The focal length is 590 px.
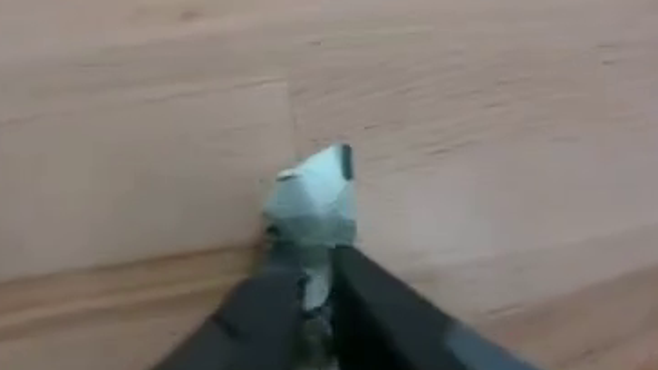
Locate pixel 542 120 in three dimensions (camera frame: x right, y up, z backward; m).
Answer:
(0.047, 0.015, -0.137)

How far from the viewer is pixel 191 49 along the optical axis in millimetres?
115

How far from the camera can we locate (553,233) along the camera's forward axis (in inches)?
5.38

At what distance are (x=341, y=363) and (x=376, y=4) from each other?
0.07 m

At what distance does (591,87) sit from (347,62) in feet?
0.19

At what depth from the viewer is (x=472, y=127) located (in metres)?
0.13

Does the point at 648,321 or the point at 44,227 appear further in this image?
the point at 648,321

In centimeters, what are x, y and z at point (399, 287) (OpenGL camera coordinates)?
(1.0, -1.5, -8.8)

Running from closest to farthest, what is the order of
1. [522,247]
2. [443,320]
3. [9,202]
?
[443,320], [9,202], [522,247]

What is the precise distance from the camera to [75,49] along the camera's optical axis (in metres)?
0.11

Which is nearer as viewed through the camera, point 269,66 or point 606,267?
point 269,66

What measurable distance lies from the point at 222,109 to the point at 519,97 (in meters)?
0.07

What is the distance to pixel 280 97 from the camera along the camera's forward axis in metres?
0.12

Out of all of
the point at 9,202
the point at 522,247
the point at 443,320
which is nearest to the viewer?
the point at 443,320

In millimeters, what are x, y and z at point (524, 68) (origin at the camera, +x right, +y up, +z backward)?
(43, 26, -136)

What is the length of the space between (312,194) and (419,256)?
0.03 meters

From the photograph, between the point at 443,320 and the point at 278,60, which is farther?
the point at 278,60

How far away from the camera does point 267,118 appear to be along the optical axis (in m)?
0.12

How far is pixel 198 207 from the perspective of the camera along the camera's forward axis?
4.51 inches

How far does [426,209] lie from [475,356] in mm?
62

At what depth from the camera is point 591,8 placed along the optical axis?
141mm

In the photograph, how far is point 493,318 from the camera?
0.13m

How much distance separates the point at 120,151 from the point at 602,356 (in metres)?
0.12
